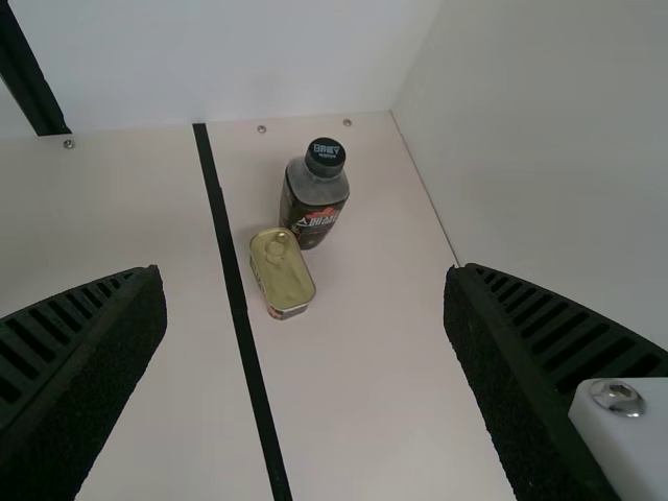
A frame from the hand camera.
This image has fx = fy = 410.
At what distance from the camera does the tin near [282, 273] appear (mm)?
Answer: 475
Figure out the length of the tin near [282, 273]. [mm]
Answer: 107
How wide should I open the fingers to get around the tin near [282, 273] (mm)?
Answer: 59
